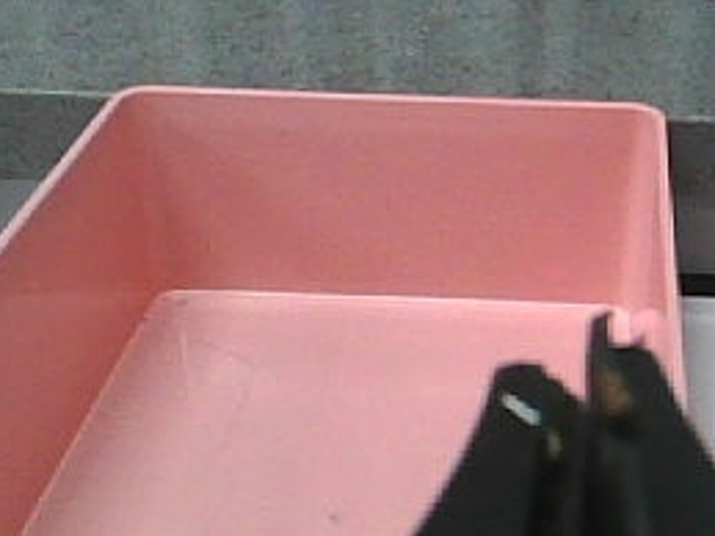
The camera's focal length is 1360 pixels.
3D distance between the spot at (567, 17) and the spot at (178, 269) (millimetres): 235
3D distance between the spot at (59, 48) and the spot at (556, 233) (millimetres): 257
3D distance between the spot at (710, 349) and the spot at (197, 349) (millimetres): 224
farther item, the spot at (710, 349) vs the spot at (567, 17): spot at (567, 17)
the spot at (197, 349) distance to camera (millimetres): 612
